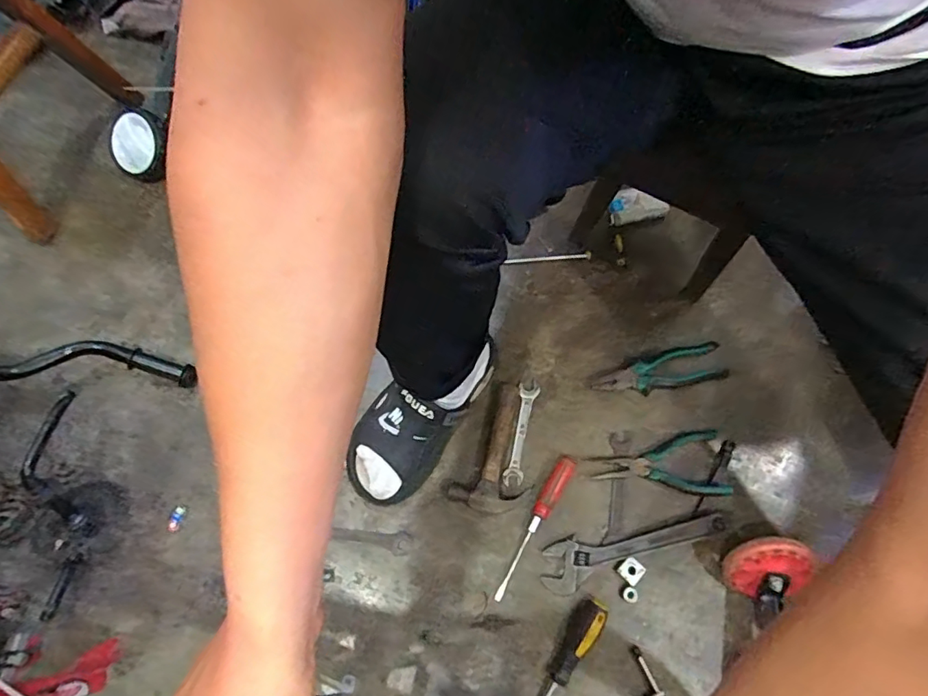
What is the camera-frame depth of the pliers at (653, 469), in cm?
70.8
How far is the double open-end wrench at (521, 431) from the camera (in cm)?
73.2
